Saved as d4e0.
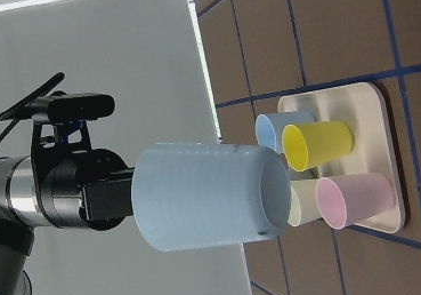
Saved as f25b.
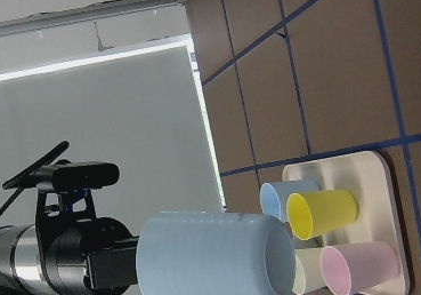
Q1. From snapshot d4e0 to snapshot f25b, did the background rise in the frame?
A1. no

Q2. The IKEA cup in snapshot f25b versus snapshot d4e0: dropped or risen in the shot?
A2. dropped

